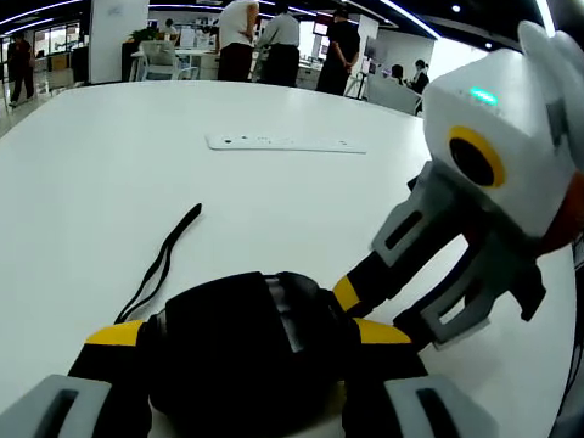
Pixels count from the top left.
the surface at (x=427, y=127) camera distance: 9.7 cm
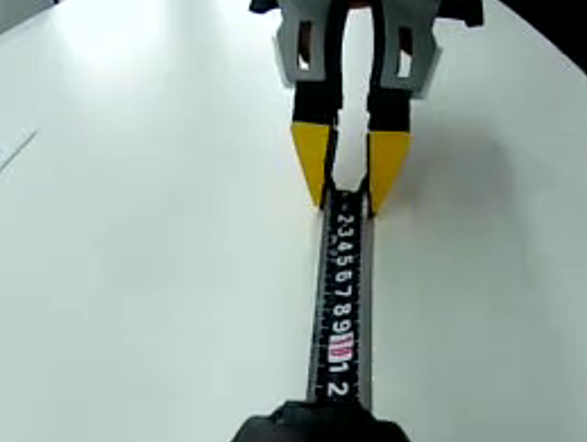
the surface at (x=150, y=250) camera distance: 24.9 cm
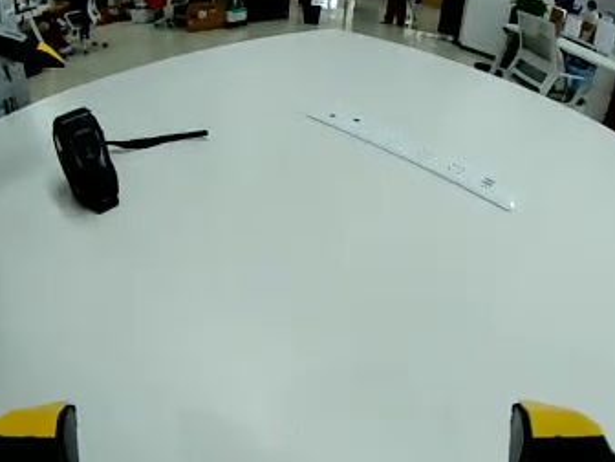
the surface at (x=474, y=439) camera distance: 19.6 cm
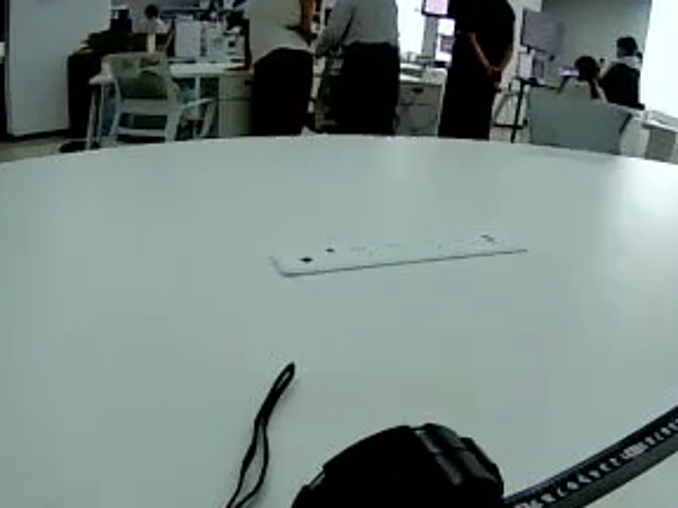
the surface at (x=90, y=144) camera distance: 286.7 cm
